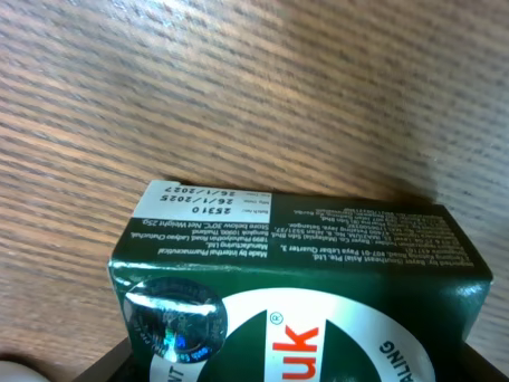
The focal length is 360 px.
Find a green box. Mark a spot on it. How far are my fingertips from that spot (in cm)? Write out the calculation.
Where the fingertips would meet: at (292, 329), depth ≈ 9.5 cm
Green box: at (300, 297), depth ≈ 5.9 cm
Ahead = object depth - fingertip depth = 5.9 - 9.5 = -3.6 cm
Right of the fingertips ≈ 0.2 cm
Down from the fingertips ≈ -1.8 cm
Distance = sqrt(ahead^2 + right^2 + down^2) = sqrt((-3.6)^2 + 0.2^2 + (-1.8)^2) = 4.0 cm
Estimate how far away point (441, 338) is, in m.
0.063
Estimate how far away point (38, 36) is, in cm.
6.6
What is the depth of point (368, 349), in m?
0.064
